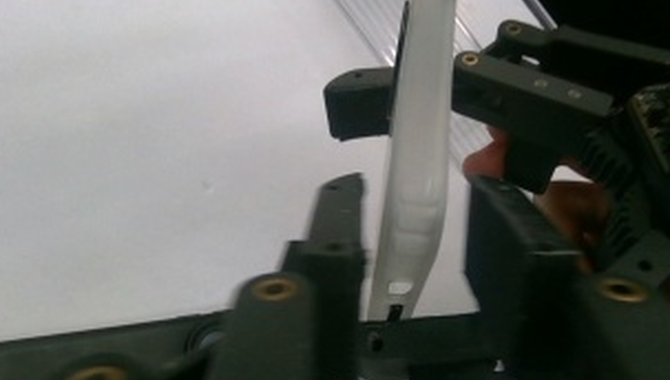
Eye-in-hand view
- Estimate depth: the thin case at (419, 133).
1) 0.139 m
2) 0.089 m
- 2)
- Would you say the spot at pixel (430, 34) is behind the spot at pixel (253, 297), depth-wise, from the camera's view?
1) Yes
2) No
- 1)
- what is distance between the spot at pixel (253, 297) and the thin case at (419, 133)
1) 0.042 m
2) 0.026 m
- 1)
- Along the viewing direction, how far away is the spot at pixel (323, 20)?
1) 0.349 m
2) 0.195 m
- 1)
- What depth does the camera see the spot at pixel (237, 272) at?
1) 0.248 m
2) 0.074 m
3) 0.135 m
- 1)
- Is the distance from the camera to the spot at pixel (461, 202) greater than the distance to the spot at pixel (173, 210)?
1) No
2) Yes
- 2)
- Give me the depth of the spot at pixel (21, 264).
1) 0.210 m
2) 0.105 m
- 1)
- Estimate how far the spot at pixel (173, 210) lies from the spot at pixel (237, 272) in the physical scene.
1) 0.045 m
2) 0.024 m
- 1)
